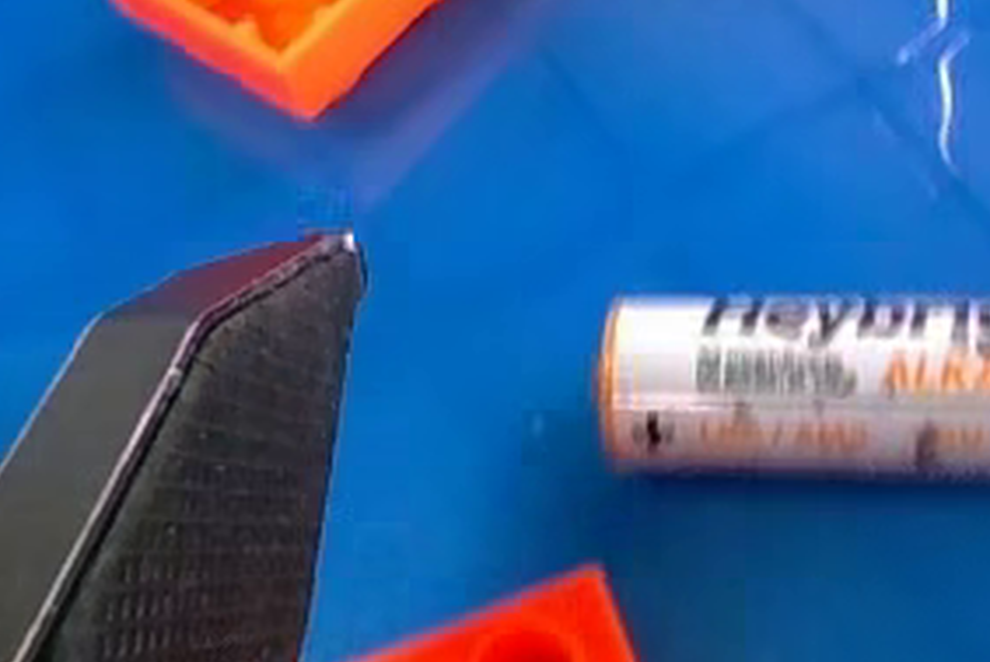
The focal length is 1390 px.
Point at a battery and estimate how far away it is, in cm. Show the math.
Pixel: (848, 387)
Edge pixels: (906, 474), (909, 296)
Size in pixels = sqrt((909 - 906)^2 + (474 - 296)^2) = 178 px
True size: about 1.5 cm
Depth = focal length * true size / size in pixels = 1390 * 1.5 / 178 = 11.7 cm
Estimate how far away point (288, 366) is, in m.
0.086
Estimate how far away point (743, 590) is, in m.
0.121
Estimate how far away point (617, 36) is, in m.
0.161
